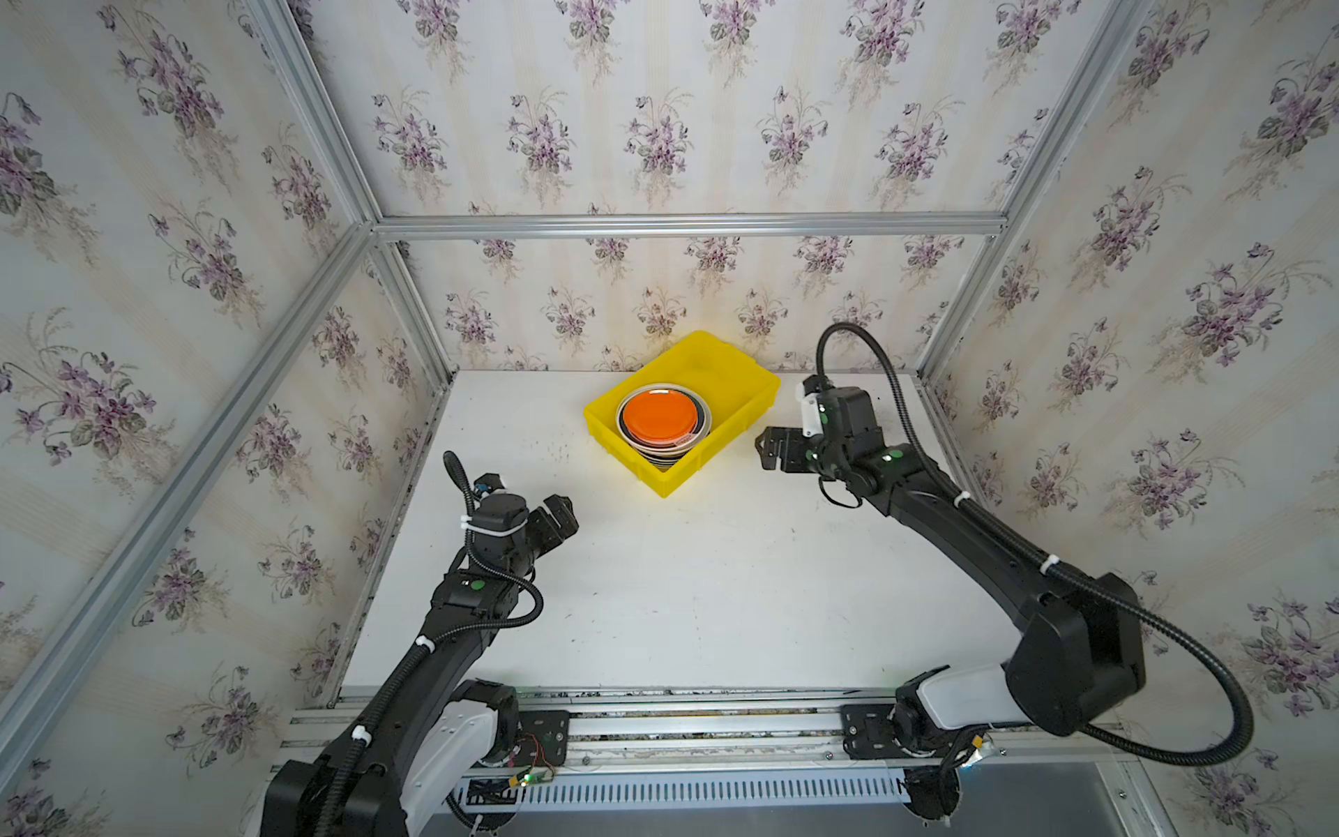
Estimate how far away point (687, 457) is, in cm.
96.9
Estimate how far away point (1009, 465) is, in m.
1.03
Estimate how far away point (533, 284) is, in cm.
113.9
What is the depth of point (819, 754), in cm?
73.9
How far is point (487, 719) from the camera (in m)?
0.61
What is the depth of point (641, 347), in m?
1.24
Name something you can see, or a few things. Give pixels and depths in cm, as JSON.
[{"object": "aluminium base rail", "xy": [641, 748], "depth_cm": 73.8}]
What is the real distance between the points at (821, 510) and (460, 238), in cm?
92.4
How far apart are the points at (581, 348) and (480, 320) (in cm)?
23.8
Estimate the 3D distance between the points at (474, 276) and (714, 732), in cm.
99.0
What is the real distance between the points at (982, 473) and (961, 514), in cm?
69.0
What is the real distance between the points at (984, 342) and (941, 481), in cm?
71.2
